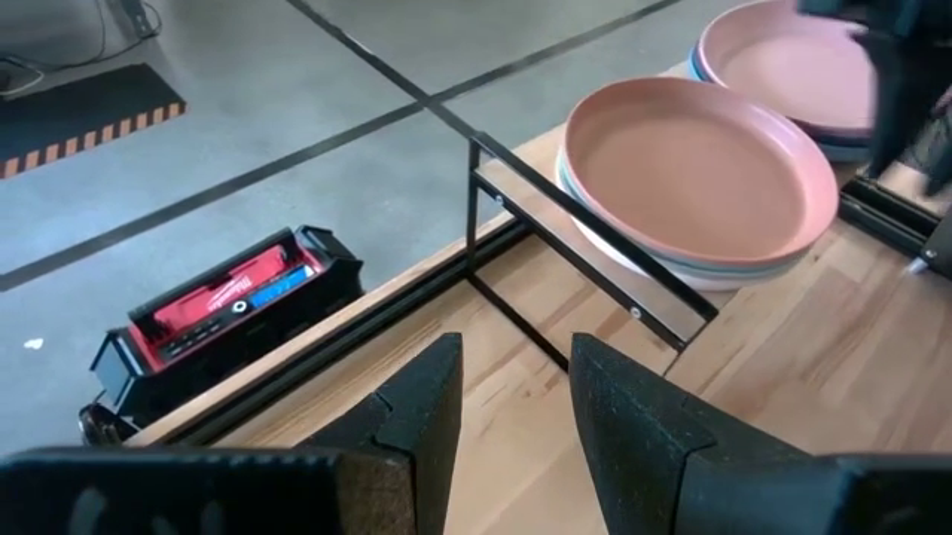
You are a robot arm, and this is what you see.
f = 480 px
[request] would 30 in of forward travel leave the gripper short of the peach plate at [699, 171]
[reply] no
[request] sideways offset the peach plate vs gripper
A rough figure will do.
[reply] right by 6 in
